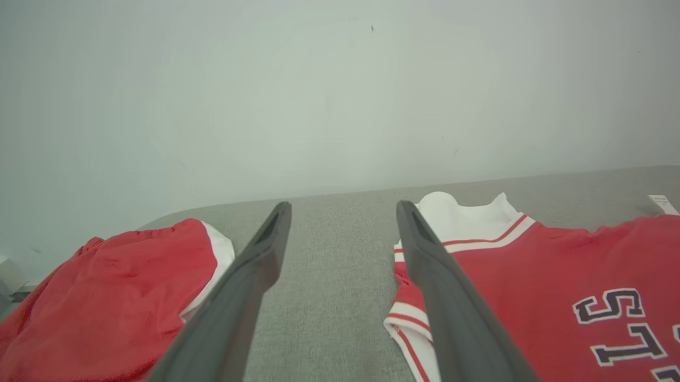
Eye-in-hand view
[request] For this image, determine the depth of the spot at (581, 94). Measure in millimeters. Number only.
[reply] 524
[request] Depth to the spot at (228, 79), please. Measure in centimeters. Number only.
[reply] 47.6
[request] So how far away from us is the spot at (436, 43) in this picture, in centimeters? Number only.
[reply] 46.8
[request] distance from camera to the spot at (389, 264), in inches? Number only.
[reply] 10.4
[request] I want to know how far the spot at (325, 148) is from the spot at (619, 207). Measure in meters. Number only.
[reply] 0.478
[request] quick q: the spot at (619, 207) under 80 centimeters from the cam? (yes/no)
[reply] yes
